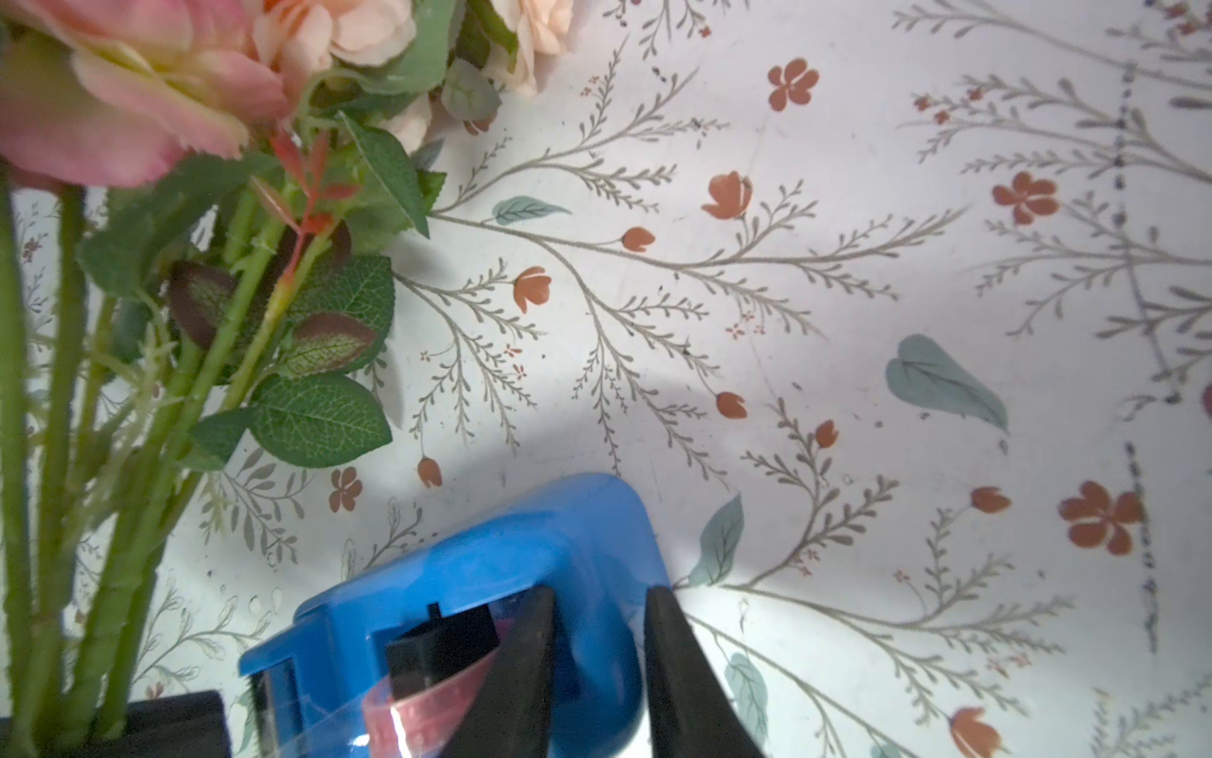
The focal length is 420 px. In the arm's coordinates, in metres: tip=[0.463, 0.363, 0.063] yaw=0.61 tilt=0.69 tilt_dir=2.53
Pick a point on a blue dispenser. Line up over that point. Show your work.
Blue dispenser: at (574, 541)
Spot straight below the gripper: (603, 613)
Gap right in the image ≈ -0.005 m
Gap up in the image ≈ 0.015 m
Image right, in the arm's axes = (cos(yaw), sin(yaw)) = (cos(0.61), sin(0.61)) = (0.820, 0.573)
Image up, in the arm's axes = (-sin(yaw), cos(yaw)) = (-0.573, 0.820)
Move = gap right * image right + gap up * image up = -0.005 * (0.820, 0.573) + 0.015 * (-0.573, 0.820) = (-0.013, 0.009) m
Goal = tip + move = (0.463, 0.363) + (-0.013, 0.009) = (0.450, 0.372) m
Length of the move = sqrt((-0.013)^2 + 0.009^2) = 0.016 m
Lined up already (within 0.02 m)? 0.016 < 0.02, so yes
